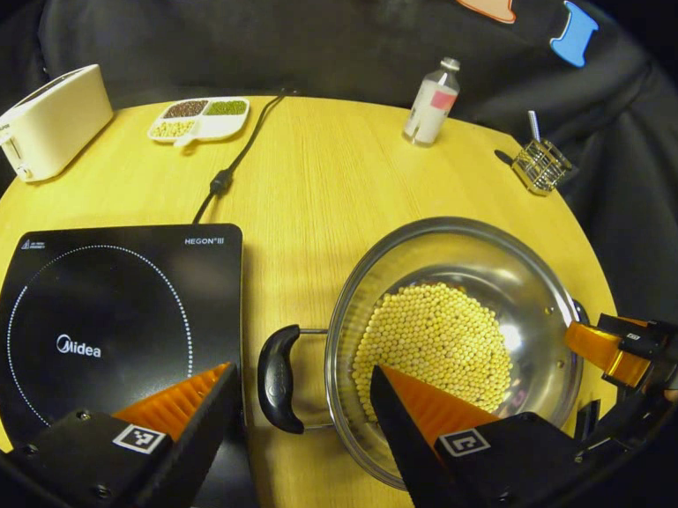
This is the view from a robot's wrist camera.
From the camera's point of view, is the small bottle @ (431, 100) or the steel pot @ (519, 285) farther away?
small bottle
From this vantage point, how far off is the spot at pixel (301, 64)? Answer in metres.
0.391
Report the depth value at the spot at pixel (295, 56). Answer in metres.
0.372
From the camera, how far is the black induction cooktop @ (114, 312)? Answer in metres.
0.156
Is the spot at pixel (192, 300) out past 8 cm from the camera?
yes
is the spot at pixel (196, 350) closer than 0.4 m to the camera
yes
